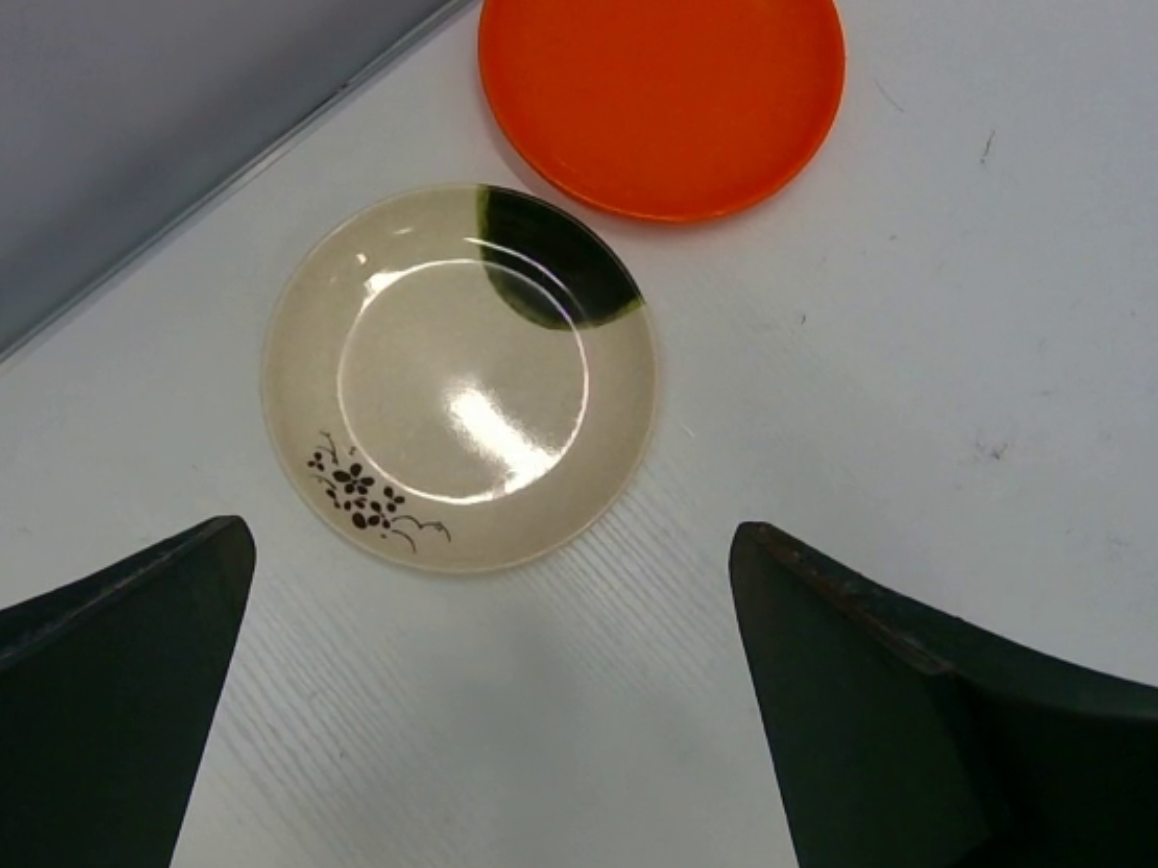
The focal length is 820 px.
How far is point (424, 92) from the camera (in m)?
0.342
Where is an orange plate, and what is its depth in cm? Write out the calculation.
Pixel: (660, 65)
Edge pixels: (480, 77), (846, 77)
Apparent span = 846 - 480 = 366 px
Real span: about 15.1 cm
Distance from the camera = focal length * real span / apparent span = 820 * 15.1 / 366 = 33.8 cm
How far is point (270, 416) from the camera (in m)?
0.307
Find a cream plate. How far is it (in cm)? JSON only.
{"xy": [462, 376], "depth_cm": 32.2}
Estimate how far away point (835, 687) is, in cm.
10.2
